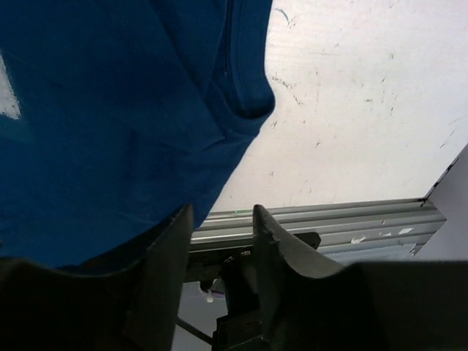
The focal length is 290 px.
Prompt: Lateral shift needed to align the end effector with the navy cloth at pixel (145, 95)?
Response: 5.3 cm left

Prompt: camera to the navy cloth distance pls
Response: 18.9 cm

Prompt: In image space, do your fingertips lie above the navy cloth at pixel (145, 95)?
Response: no

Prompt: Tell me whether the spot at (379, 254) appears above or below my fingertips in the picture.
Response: below

